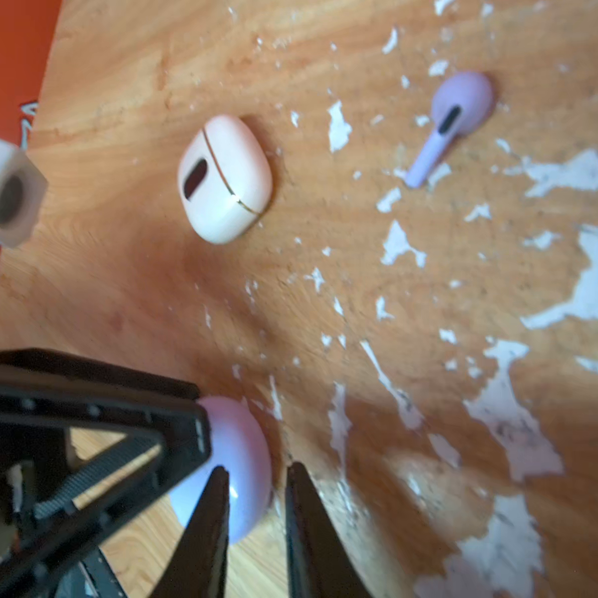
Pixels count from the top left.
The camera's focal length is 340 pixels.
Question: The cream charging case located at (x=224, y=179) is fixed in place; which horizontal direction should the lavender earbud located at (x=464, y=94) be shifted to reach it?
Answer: Left.

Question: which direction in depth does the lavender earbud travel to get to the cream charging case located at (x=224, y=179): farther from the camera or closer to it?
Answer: Farther.

